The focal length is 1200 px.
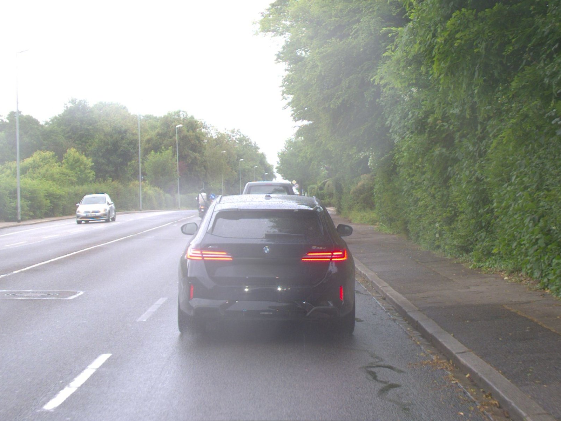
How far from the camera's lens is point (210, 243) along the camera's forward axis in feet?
38.6

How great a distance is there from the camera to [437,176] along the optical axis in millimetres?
25352

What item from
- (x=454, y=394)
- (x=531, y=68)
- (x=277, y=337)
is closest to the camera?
(x=454, y=394)

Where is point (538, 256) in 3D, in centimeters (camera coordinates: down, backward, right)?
(63, -1649, 354)

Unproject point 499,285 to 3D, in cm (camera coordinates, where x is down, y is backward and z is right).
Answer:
(111, -1795, 327)

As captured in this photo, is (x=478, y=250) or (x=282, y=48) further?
(x=282, y=48)

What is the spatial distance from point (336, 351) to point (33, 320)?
14.9 feet

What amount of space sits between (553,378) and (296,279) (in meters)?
3.14

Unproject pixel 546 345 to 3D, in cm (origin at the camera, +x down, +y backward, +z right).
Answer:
(127, -1137, 251)

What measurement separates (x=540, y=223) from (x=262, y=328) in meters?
5.69

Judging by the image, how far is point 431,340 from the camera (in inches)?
496

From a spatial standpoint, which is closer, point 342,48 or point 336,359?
point 336,359

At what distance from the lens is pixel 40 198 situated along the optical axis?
7763 cm

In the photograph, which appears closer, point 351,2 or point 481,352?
point 481,352

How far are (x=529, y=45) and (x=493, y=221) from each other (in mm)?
6766

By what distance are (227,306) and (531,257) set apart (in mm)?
7336

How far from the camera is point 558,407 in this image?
8.18 meters

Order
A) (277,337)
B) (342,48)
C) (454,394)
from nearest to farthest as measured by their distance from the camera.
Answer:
(454,394) < (277,337) < (342,48)

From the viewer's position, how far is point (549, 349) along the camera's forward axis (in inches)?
430

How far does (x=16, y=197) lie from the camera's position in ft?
243

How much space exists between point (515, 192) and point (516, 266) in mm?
1898

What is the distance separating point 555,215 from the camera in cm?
1513

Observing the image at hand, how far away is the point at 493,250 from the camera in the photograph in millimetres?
21136
